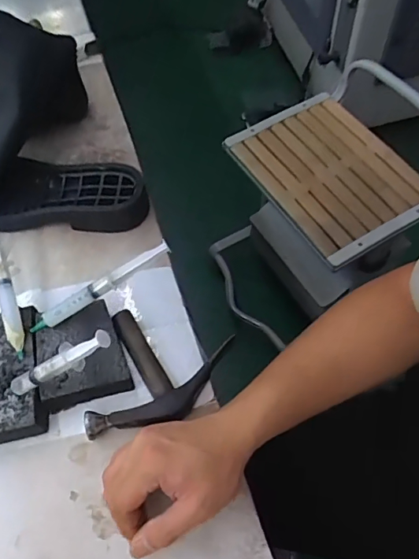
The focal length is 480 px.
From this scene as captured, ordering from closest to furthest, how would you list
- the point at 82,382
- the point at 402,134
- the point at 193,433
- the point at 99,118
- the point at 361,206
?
1. the point at 193,433
2. the point at 82,382
3. the point at 99,118
4. the point at 361,206
5. the point at 402,134

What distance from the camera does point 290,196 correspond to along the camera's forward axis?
95.5 cm

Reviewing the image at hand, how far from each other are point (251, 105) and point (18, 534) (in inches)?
62.15

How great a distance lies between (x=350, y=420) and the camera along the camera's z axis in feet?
1.811

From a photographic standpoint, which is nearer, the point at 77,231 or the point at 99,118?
the point at 77,231

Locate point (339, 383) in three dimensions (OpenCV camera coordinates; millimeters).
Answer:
(126, 101, 466)

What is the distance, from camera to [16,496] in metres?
0.449

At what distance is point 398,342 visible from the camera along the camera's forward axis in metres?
0.481

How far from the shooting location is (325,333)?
47.8cm

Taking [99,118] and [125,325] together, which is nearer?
[125,325]

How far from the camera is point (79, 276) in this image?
56.9cm

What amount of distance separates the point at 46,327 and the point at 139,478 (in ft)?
0.641

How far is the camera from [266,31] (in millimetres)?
1837

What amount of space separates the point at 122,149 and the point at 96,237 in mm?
150

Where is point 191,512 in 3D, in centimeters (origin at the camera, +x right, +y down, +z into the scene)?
(-1.4, 18.7, 38.2)

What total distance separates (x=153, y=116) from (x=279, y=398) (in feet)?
4.992

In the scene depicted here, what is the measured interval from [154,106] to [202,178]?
34.0 centimetres

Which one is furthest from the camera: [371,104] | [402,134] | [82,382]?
[402,134]

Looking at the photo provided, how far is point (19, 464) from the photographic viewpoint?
0.464 m

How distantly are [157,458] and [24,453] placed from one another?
16.6 centimetres

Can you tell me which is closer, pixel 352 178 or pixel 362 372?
pixel 362 372

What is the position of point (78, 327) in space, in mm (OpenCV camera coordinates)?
(-136, 50, 500)

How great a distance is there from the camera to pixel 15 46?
1.979ft
